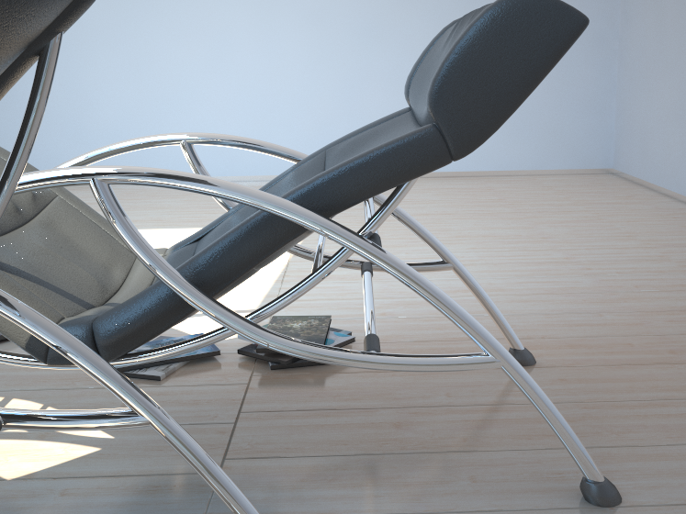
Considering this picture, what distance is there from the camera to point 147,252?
1.46 m

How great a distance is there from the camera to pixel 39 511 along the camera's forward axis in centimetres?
161

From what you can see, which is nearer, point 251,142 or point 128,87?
point 251,142

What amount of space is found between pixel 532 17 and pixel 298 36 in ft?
16.0

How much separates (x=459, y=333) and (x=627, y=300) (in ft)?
2.37

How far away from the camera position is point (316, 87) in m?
6.15

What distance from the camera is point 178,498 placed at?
1635 millimetres

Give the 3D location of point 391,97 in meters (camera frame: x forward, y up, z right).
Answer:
(6.16, 1.21, 0.37)

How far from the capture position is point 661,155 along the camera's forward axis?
17.2 ft

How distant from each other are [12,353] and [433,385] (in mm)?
1059

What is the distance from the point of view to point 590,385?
2.13m

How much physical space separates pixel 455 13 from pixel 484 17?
487 cm

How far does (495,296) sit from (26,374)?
63.2 inches

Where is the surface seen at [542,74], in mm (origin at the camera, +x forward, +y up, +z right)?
(1402, 317, 346)

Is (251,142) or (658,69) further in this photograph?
(658,69)

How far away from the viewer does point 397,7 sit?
6.01 metres

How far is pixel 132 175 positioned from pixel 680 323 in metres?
1.91

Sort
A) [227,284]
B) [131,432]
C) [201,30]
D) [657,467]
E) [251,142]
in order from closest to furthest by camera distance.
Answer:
[227,284] → [657,467] → [131,432] → [251,142] → [201,30]

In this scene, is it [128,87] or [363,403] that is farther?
[128,87]

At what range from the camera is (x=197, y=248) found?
2.05m

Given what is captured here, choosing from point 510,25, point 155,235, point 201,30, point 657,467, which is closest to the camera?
point 510,25

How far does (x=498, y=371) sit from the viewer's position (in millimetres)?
2249

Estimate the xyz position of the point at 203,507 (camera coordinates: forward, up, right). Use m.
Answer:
(1.60, -0.49, -0.27)
